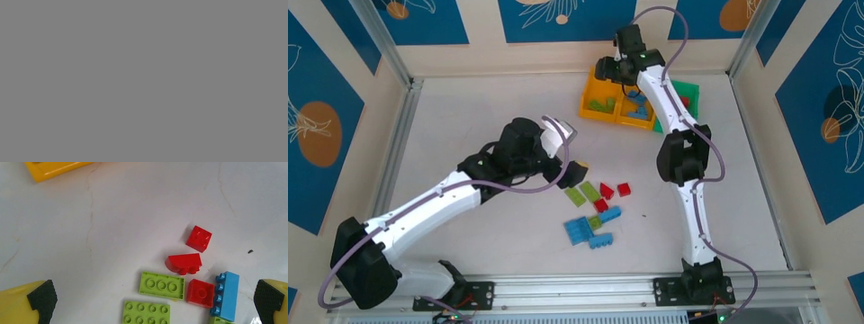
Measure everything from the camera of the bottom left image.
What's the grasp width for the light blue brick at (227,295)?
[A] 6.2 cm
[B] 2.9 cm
[B]
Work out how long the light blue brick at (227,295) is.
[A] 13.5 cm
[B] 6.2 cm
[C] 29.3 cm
[B]
